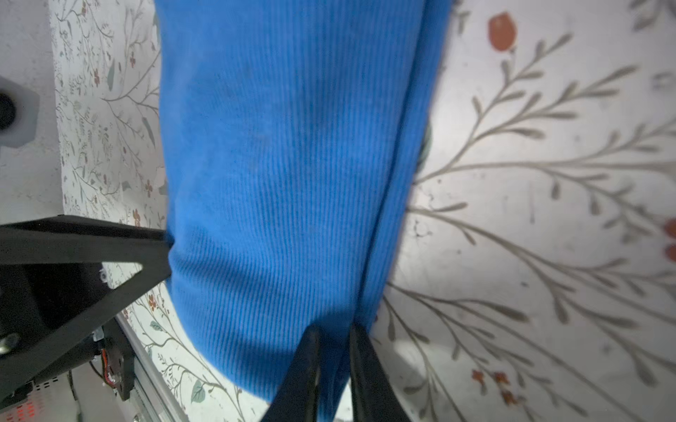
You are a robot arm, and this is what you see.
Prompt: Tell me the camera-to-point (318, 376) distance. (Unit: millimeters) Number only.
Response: 83

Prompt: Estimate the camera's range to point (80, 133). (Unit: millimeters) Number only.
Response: 324

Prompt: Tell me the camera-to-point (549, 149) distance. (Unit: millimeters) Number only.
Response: 61

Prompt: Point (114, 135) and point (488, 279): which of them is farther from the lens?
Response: point (114, 135)

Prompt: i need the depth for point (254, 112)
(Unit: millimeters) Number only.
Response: 82

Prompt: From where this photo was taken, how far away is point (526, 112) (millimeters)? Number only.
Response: 63

